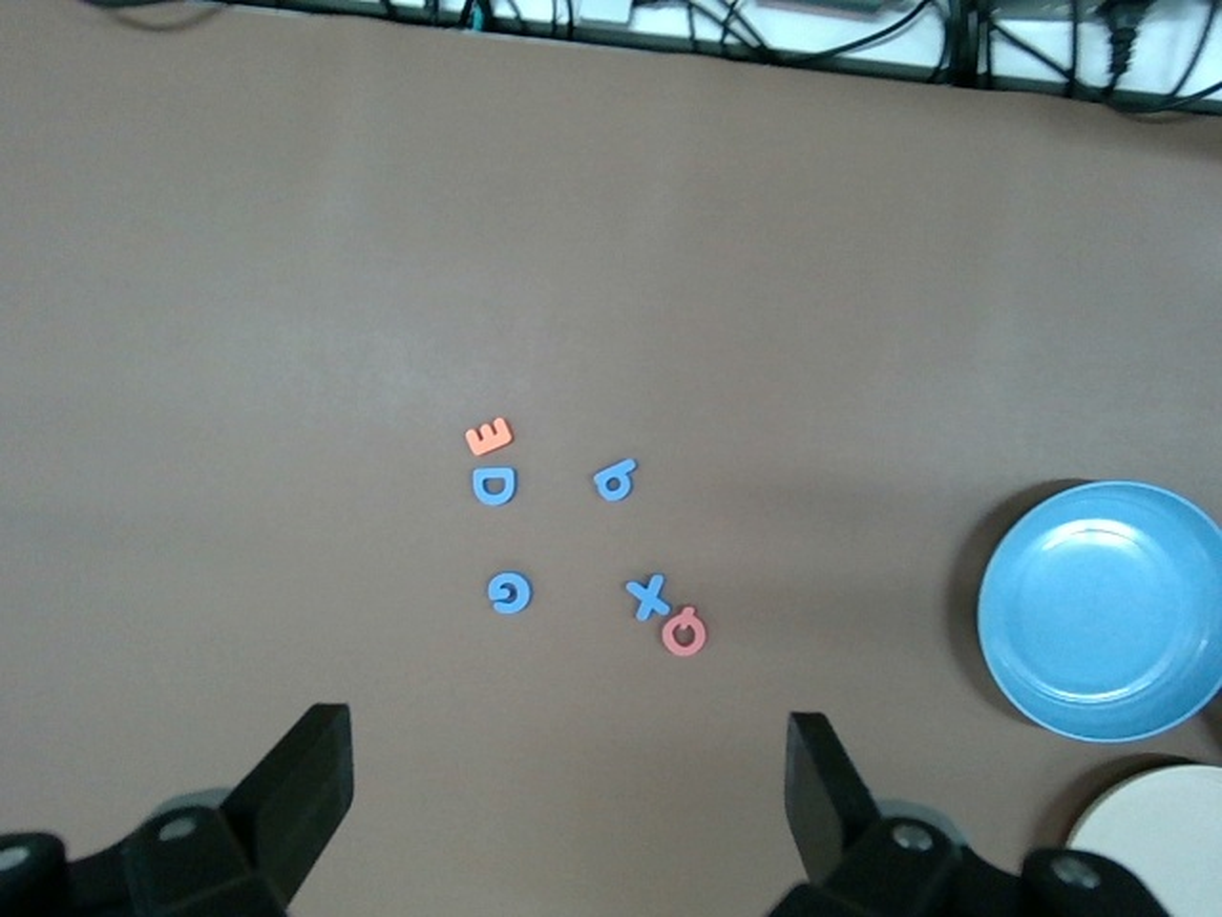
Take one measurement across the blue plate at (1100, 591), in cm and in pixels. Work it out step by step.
Physical span ≈ 19.6 cm
Opposite edges: (1099, 482), (1099, 740)
Span in the image = 740 − 482 = 258 px
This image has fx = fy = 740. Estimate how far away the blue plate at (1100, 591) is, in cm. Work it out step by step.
Depth = focal length × physical span / span in the image = 740 × 19.6 / 258 = 56.2 cm
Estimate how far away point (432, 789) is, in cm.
59.0
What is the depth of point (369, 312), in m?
0.573
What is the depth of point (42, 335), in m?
0.578
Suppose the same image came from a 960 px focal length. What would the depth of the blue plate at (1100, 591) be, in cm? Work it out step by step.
Depth = focal length × physical span / span in the image = 960 × 19.6 / 258 = 72.9 cm
